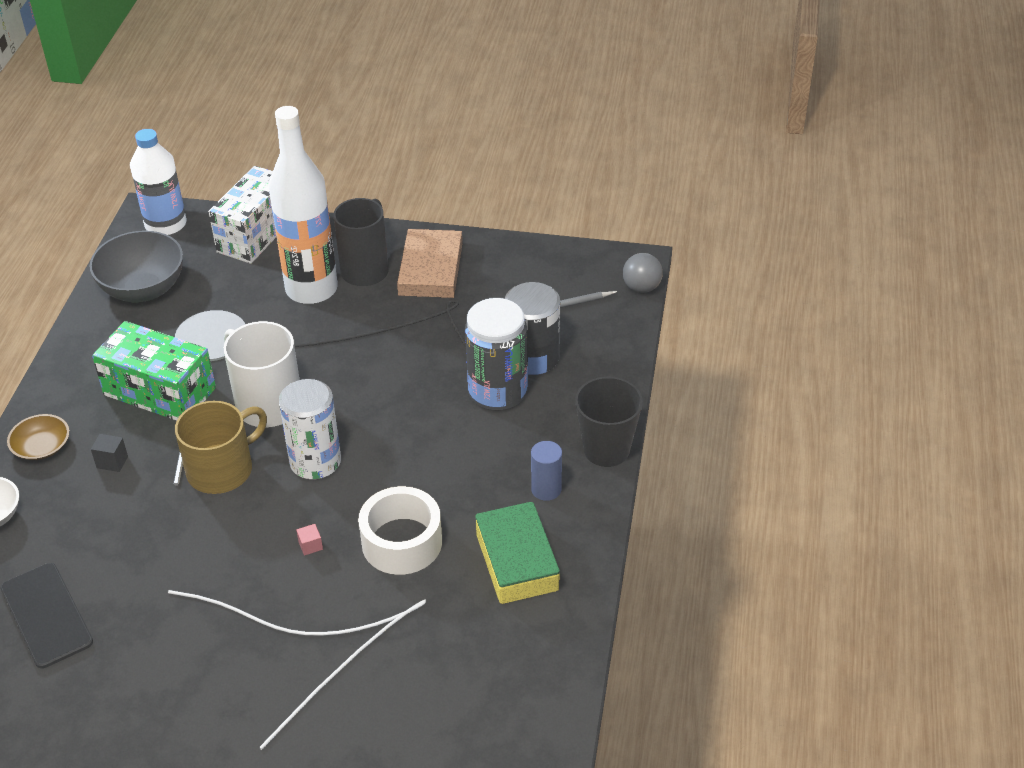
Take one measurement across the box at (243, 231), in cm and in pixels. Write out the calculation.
Real size: about 12.3 cm
Endpoints: (240, 179), (245, 261)
Size in pixels = sqrt((245 - 240)^2 + (261 - 179)^2) = 82 px
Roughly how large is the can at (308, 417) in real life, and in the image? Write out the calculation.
Real size: about 13.1 cm
Endpoints: (303, 379), (317, 478)
Size in pixels = sqrt((317 - 303)^2 + (478 - 379)^2) = 100 px
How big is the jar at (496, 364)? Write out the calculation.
Real size: about 14.9 cm
Endpoints: (496, 298), (496, 409)
Size in pixels = 409 - 298 = 111 px
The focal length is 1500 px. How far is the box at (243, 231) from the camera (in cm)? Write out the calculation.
Distance = focal length * real size / size in pixels = 1500 * 12.3 / 82 = 225.0 cm
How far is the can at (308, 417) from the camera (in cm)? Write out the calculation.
Distance = focal length * real size / size in pixels = 1500 * 13.1 / 100 = 196.5 cm
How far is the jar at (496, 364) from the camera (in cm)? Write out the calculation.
Distance = focal length * real size / size in pixels = 1500 * 14.9 / 111 = 201.4 cm
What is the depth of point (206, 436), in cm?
193.7
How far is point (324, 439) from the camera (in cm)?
186.6
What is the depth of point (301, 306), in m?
2.147
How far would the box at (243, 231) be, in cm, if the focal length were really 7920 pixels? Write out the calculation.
Distance = focal length * real size / size in pixels = 7920 * 12.3 / 82 = 1188.0 cm
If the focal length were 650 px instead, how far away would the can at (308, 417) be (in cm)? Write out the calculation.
Distance = focal length * real size / size in pixels = 650 * 13.1 / 100 = 85.2 cm
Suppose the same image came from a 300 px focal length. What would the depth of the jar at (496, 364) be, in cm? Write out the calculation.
Distance = focal length * real size / size in pixels = 300 * 14.9 / 111 = 40.3 cm
